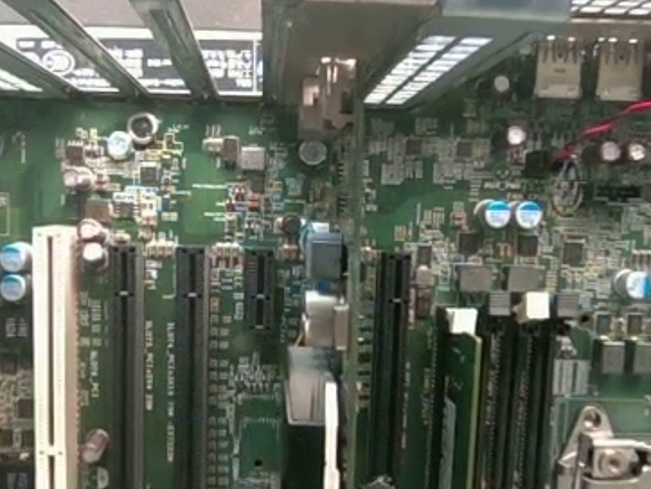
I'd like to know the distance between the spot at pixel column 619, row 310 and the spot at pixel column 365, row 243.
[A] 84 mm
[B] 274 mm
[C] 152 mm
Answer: A
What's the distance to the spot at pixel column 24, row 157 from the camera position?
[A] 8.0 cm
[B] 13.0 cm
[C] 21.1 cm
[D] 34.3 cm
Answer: C
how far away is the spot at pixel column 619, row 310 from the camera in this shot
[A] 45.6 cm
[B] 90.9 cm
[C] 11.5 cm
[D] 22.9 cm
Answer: D
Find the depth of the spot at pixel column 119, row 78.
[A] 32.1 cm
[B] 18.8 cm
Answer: B
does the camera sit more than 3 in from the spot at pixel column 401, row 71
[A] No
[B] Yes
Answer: B
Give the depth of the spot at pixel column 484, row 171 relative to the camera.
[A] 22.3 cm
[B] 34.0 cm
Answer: A
